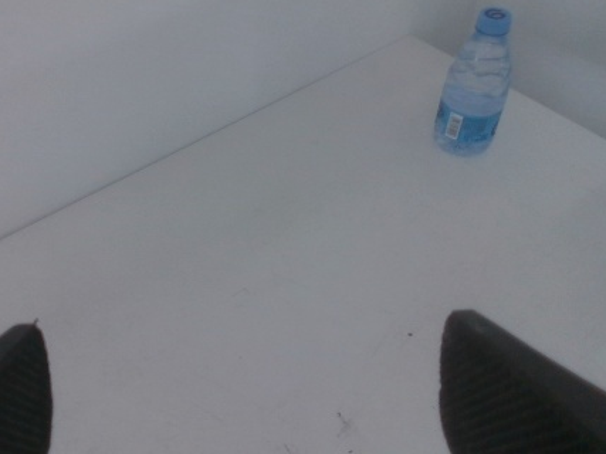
What length does the bottle at <476, 82> have?
Options: 15.6cm | 10.6cm
15.6cm
The bottle at <476, 82>: how wide?
Options: 6.3cm | 43.2cm | 22.7cm | 11.9cm
6.3cm
Can you tell how far the bottle at <476, 82> is from the camera?
Options: 64.6cm | 111.5cm
64.6cm
